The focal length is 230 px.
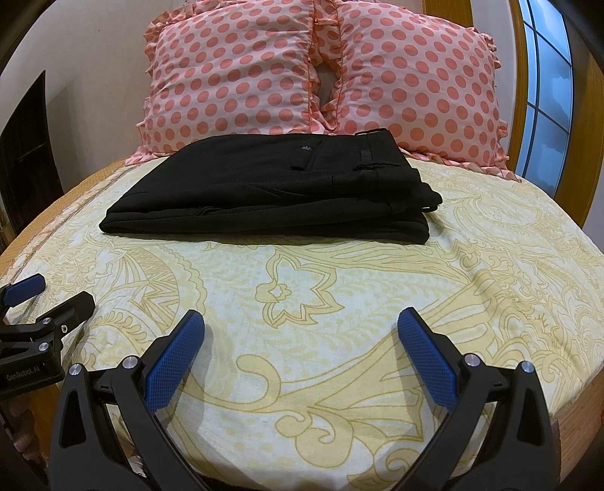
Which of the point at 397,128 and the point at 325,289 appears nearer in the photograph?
the point at 325,289

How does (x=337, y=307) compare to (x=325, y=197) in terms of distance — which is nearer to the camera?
(x=337, y=307)

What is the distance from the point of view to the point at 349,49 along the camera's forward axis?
0.348m

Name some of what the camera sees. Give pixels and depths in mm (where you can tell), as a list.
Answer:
- window (547,94)
- bed (339,286): 134 mm

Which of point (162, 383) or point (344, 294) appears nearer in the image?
point (162, 383)

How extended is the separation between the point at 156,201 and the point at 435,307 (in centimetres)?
22.7

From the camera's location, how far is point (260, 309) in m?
0.122

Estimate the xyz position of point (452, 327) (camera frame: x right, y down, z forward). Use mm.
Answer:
(85, 45, 105)

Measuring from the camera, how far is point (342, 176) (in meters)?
0.158

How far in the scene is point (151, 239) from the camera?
176 mm

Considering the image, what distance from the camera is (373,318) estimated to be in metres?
0.115

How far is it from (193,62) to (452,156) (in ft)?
1.923

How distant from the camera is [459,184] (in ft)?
0.914

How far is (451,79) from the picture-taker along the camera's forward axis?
0.294 meters

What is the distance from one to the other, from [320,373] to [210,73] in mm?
539

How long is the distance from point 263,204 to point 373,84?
37.0cm

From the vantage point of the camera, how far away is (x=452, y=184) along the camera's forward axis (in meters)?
0.275

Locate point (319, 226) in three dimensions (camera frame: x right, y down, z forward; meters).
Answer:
(0.013, -0.015, 0.172)
